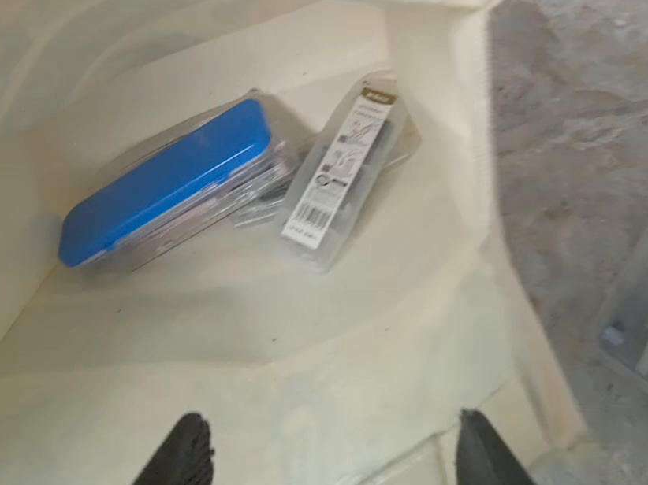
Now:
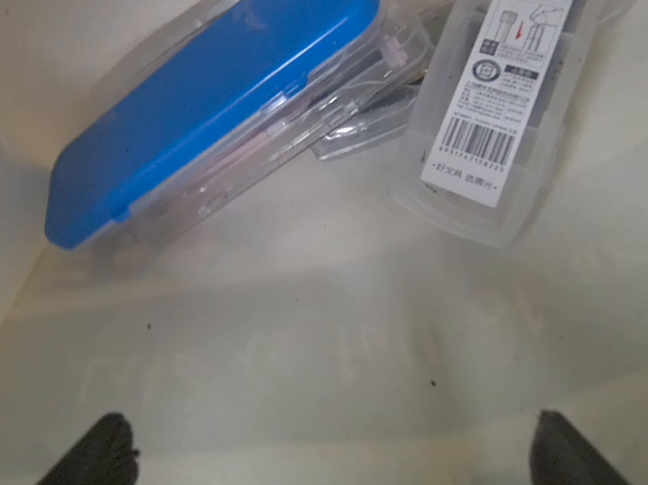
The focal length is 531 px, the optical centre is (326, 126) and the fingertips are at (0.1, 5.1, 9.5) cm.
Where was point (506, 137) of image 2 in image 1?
[326, 214]
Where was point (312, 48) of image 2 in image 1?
[233, 159]
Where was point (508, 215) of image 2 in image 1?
[322, 254]
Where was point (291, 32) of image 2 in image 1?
[223, 150]
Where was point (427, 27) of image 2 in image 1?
[299, 154]
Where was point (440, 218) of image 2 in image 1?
[294, 259]
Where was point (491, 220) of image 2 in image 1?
[315, 257]
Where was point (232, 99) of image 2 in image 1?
[184, 184]
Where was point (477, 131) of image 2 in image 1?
[313, 211]
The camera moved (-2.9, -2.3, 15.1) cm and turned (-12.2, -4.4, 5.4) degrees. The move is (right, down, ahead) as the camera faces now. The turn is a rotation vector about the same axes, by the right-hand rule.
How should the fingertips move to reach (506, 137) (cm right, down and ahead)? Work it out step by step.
Match in image 1: (326, 214)
Lens distortion: small
Corrected for the turn = (326, 214) rotated by (12.2, 4.4, -5.4) degrees = (370, 98)
Parallax in x = 370 − 506 = -136 px
Pixels from centre = 370 − 326 = 44 px
Depth = (focal length × move right − pixels from centre × move ahead) / parallax = (531 × (-2.9) − 44 × 15.1) / (-136) = (-1539.9 − 664.4) / (-136) = -2204.3 / (-136) = 16.2 cm
Right of the camera = (x − centre x) × depth / focal length = (506 − 326) × 16.2 / 531 = 5.5 cm
Down from the camera = (y − centre y) × depth / focal length = (137 − 126) × 16.2 / 531 = 0.3 cm
From the fingertips = (right, down, depth) − fingertips = (5.5, 0.3, 16.2) − (0.1, 5.1, 9.5) = (5.4, -4.8, 6.7) cm
Between the fingers? no
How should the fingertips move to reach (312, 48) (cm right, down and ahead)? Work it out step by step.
Match in image 1: (233, 159)
Lens distortion: small
Corrected for the turn = (233, 159) rotated by (12.2, 4.4, -5.4) degrees = (272, 52)
Parallax in x = 272 − 312 = -40 px
Pixels from centre = 272 − 326 = -54 px
Depth = (focal length × move right − pixels from centre × move ahead) / parallax = (531 × (-2.9) − (-54) × 15.1) / (-40) = (-1539.9 − (-815.4)) / (-40) = -724.5 / (-40) = 18.1 cm
Right of the camera ≈ -0.5 cm
Down from the camera ≈ -2.5 cm
From the fingertips = (right, down, depth) − fingertips = (-0.5, -2.5, 18.1) − (0.1, 5.1, 9.5) = (-0.6, -7.6, 8.6) cm
Between the fingers? no
